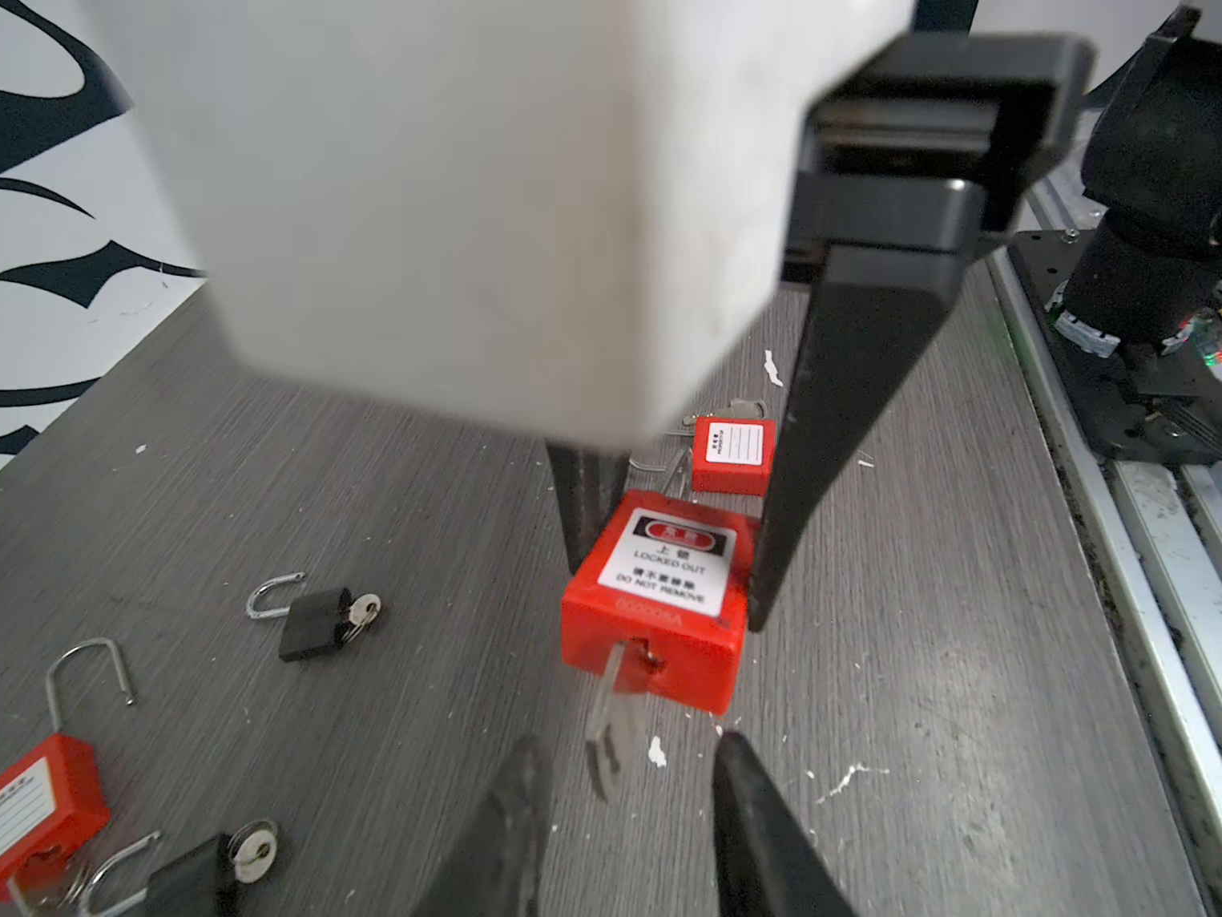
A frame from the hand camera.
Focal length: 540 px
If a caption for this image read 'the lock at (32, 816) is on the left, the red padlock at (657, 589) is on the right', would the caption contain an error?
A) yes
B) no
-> B)
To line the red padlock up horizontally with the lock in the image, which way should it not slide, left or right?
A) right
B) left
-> A)
